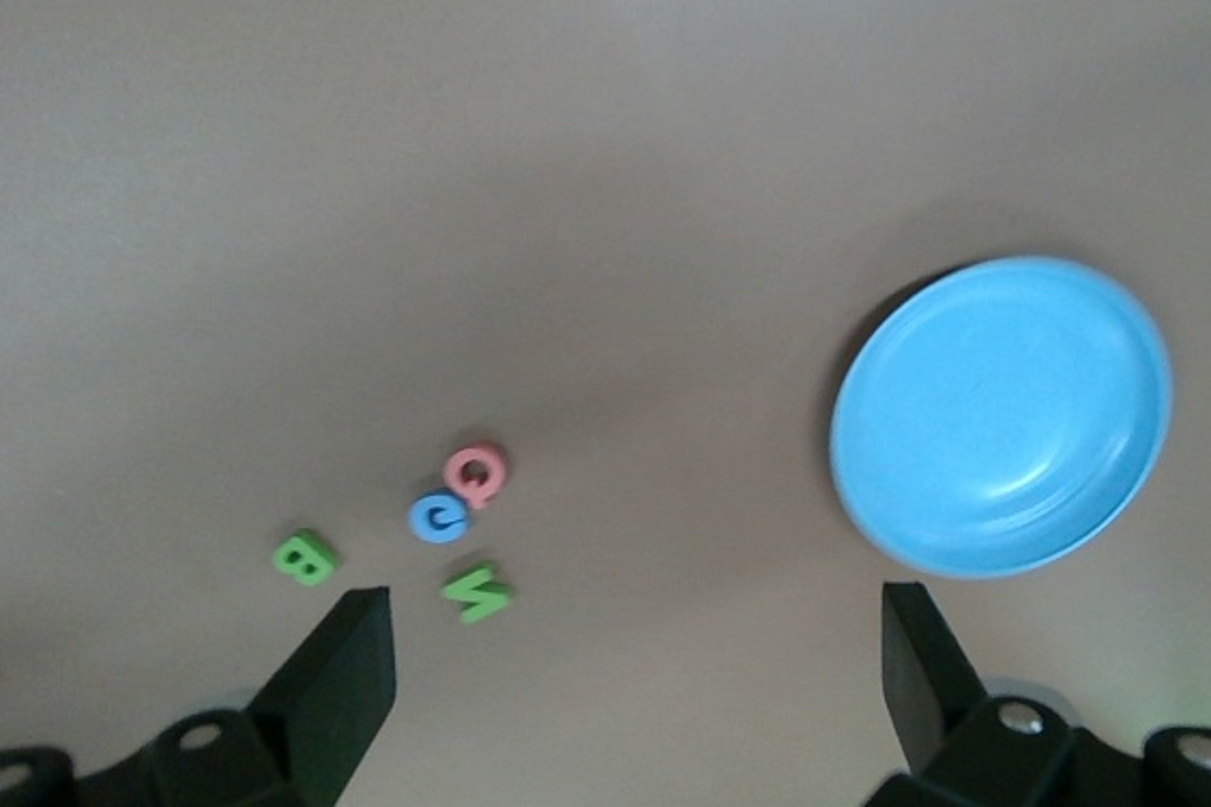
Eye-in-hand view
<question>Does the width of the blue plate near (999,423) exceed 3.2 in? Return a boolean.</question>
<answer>True</answer>
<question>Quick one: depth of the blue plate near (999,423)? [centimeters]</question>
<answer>49.6 cm</answer>
